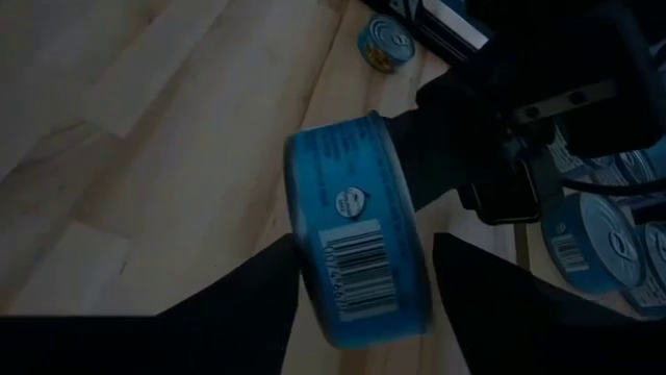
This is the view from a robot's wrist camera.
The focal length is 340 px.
depth to the can @ (348, 193) (mm):
97
the can @ (348, 193) end-to-end length (mm):
69
the can @ (348, 193) width (mm):
33
